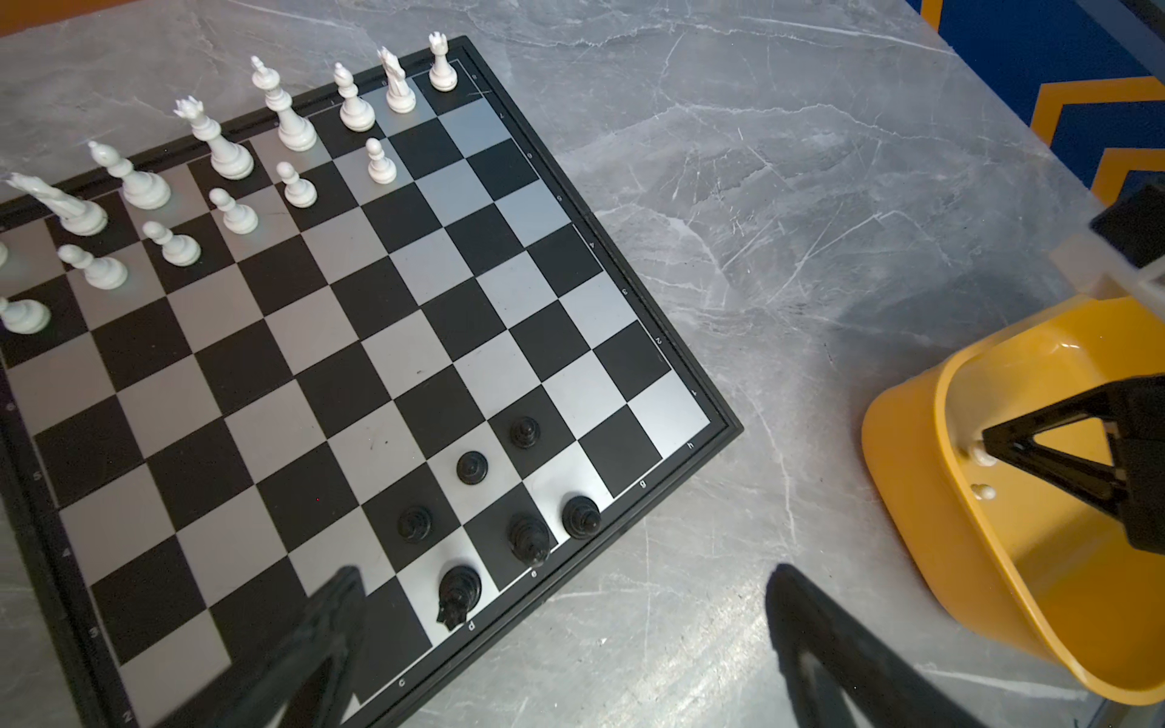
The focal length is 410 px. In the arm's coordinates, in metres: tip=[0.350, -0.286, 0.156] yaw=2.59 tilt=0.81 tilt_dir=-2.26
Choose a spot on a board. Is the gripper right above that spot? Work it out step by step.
Board: pixel (264, 384)
Spot straight below the gripper: (532, 549)
Gap right in the picture ≈ -0.139 m
Gap up in the picture ≈ 0.074 m
Picture right, in the arm's axes = (cos(yaw), sin(yaw)) = (cos(2.59), sin(2.59)) = (-0.852, 0.524)
Picture up, in the arm's axes = (-sin(yaw), cos(yaw)) = (-0.524, -0.852)
Move = gap right * picture right + gap up * picture up = -0.139 * (-0.852, 0.524) + 0.074 * (-0.524, -0.852) = (0.080, -0.136) m
Target = tip + move = (0.350, -0.286) + (0.080, -0.136) = (0.430, -0.422) m
Distance to move = sqrt(0.080^2 + (-0.136)^2) = 0.158 m
Lined up (within 0.02 m)? 0.158 >= 0.02, so no
